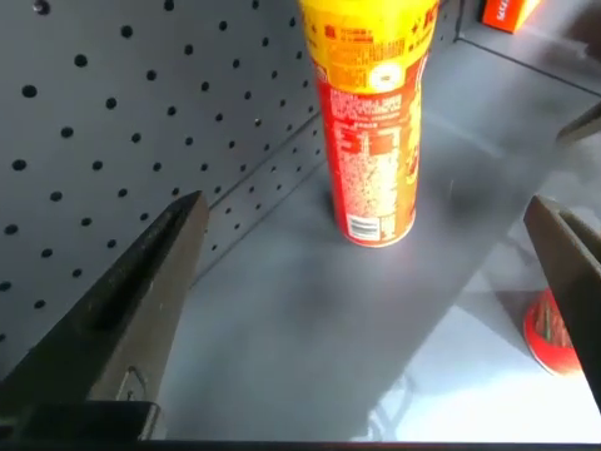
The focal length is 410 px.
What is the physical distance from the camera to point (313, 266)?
32.0 cm

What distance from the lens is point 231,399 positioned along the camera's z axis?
0.910 feet

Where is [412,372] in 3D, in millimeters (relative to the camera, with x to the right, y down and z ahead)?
(75, 99, 267)

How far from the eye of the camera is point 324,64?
0.618 feet

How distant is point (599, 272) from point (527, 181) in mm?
287

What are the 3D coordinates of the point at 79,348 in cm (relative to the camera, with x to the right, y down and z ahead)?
(-3.9, 2.2, 7.5)

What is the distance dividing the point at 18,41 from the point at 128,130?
0.061 m

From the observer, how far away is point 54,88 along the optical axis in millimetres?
184

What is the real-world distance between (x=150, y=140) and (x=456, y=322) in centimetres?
23.0

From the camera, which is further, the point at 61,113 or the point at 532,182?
the point at 532,182

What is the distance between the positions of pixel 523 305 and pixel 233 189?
0.744 ft

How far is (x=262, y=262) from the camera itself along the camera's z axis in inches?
12.92

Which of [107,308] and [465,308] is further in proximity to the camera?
[465,308]

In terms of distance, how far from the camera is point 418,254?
1.024ft

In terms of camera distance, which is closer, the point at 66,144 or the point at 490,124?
the point at 66,144

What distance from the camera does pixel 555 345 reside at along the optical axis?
0.772ft

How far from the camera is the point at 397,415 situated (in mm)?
255
